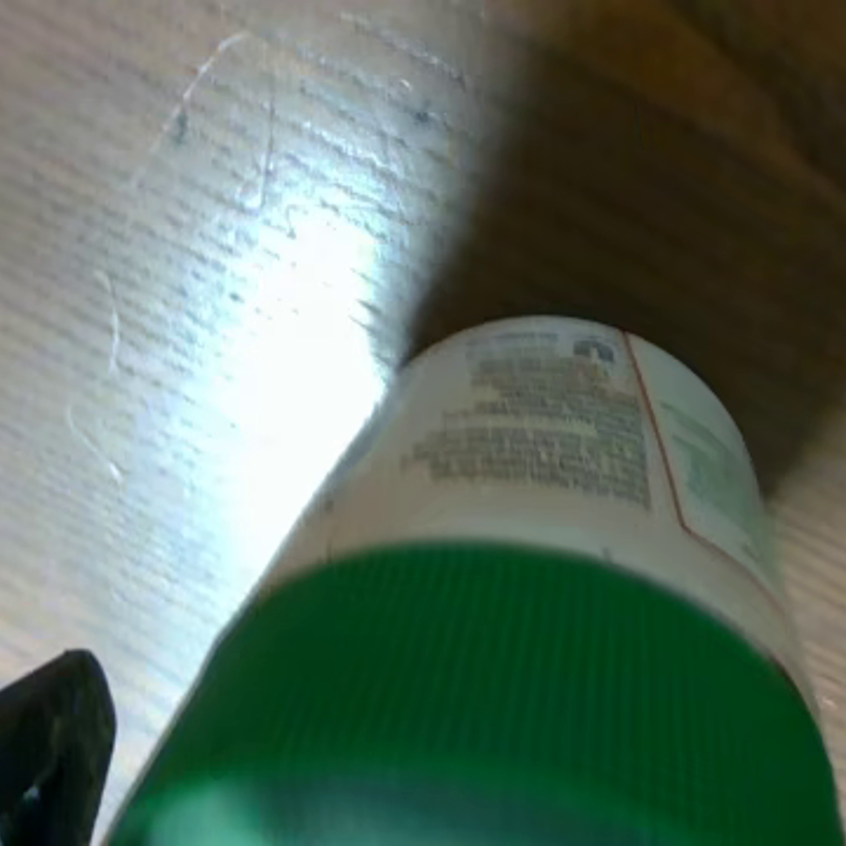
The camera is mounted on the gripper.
the green-lidded container located at x=501, y=673 z distance from camera: 6 cm.
TCP correction for the green-lidded container located at x=501, y=673: Right: 0 cm / up: 3 cm.
